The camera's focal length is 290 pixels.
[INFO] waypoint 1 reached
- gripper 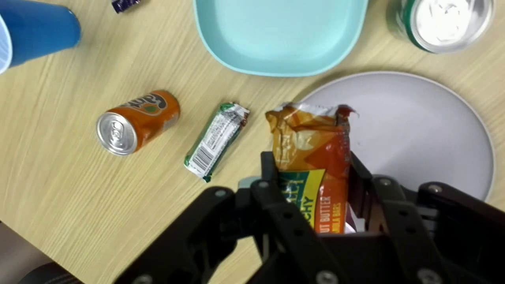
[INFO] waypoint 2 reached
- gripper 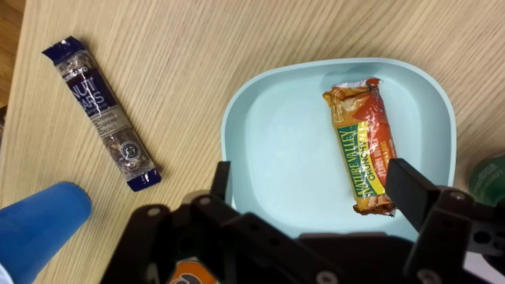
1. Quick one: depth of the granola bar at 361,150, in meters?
roughly 0.236m
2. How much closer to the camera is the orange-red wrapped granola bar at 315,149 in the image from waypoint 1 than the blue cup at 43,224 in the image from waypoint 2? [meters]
0.151m
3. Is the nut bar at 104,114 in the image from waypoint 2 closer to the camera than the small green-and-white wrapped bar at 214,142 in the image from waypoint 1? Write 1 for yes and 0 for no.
1
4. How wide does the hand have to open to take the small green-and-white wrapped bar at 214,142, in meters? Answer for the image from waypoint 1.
roughly 0.039m
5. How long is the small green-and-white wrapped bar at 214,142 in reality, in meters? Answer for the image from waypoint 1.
roughly 0.118m
